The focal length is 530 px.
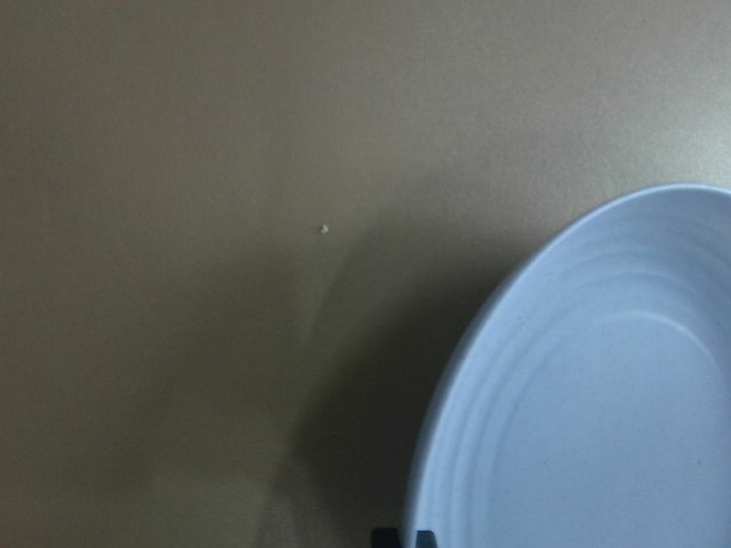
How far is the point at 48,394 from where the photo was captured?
0.474 ft

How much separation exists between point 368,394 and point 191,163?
3.69 inches

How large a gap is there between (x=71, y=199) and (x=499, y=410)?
0.143 m

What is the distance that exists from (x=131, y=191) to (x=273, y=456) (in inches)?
3.60

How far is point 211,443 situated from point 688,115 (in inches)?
9.48

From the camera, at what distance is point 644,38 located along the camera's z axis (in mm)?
226

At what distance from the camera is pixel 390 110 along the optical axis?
0.181 metres

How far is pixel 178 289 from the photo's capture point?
0.514 ft

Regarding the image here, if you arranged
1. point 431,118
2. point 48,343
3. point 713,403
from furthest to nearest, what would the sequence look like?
point 713,403 → point 431,118 → point 48,343

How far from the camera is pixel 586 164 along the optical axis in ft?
0.709

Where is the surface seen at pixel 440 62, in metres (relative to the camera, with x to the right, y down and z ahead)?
(0.026, -0.076, 0.188)

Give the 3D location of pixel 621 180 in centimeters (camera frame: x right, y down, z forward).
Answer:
(10.8, -4.1, 22.4)

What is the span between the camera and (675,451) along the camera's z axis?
208mm

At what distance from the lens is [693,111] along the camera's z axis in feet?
0.788

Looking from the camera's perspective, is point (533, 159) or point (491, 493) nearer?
point (491, 493)

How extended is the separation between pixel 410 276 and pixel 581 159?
3.56 inches

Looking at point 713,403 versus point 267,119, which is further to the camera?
point 713,403

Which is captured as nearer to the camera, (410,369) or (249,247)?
(249,247)

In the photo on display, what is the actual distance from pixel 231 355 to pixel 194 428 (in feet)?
0.079

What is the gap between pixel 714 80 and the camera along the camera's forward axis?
9.64 inches

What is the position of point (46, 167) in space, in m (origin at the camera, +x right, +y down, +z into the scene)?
(-0.086, -0.030, 0.142)

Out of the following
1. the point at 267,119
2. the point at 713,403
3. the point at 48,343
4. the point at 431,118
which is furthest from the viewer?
the point at 713,403

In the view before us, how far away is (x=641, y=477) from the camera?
20.1cm
